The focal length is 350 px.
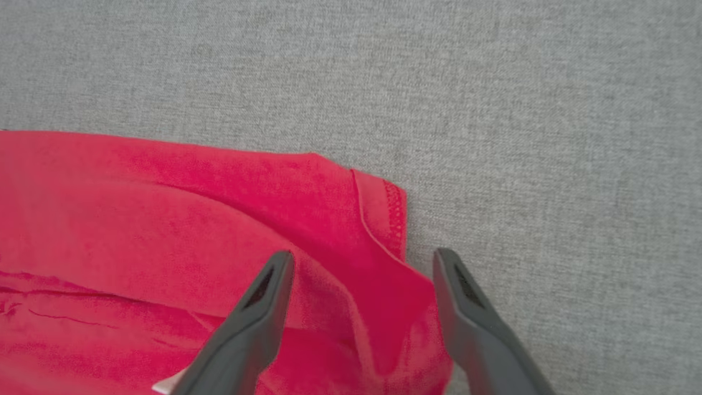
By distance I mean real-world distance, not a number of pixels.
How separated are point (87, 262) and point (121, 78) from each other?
0.09 metres

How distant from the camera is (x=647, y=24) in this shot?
0.429ft

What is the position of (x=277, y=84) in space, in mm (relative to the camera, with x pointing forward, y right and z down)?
(157, -31, -48)

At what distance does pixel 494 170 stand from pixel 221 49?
0.430 feet

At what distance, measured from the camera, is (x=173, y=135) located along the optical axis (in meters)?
0.16

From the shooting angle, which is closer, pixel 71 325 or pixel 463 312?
pixel 463 312

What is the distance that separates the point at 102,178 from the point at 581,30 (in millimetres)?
210

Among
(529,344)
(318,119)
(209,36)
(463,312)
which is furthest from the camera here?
(209,36)

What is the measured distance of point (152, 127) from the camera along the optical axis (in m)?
0.17

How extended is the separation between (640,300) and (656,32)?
0.10m

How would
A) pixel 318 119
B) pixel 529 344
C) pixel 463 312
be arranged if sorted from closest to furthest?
pixel 463 312 < pixel 529 344 < pixel 318 119

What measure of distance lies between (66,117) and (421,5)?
0.18 m

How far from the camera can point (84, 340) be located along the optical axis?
0.16 metres

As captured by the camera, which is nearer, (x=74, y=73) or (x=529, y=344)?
(x=529, y=344)

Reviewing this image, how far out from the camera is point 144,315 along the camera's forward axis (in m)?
0.15

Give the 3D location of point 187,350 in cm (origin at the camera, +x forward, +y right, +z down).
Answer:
(14.6, -7.0, 6.5)

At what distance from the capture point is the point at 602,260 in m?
0.12

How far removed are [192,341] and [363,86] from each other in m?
0.13

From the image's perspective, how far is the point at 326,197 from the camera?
0.14 metres

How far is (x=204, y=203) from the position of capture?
5.61 inches

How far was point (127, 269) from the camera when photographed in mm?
151

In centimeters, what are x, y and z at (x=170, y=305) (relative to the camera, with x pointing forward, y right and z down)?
(14.5, -7.6, 4.5)

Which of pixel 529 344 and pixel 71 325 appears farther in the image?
pixel 71 325
